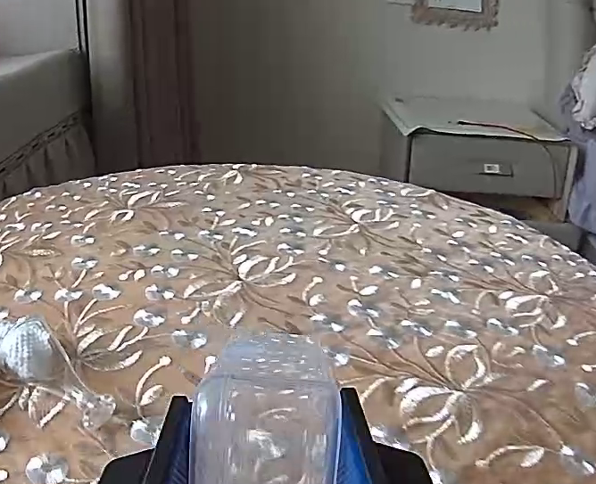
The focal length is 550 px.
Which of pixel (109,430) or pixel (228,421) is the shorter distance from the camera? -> Pixel (228,421).
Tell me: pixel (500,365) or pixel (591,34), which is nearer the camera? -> Pixel (500,365).
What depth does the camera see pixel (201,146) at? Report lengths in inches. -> 64.1 inches.
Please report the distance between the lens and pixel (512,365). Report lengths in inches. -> 13.8 inches.
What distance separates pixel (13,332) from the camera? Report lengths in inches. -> 13.0 inches.
